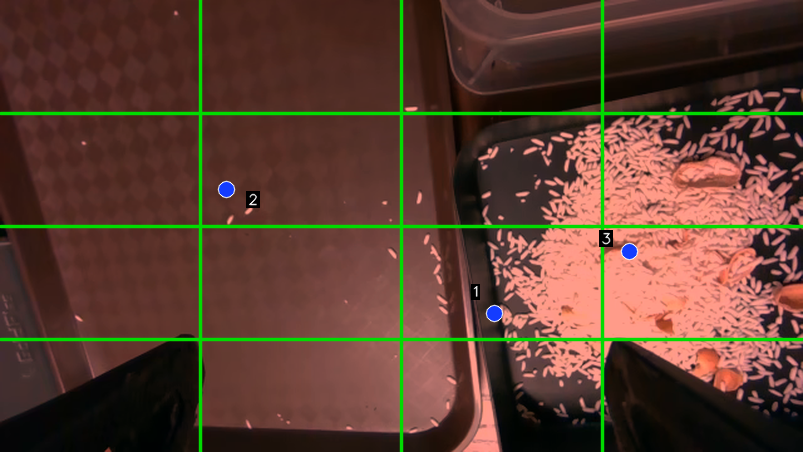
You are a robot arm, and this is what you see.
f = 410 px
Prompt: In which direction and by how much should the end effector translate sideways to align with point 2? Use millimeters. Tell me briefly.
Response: 105 mm left, approximately.

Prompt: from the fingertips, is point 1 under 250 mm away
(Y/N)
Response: Y

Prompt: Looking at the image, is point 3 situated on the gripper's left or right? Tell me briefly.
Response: Should be right.

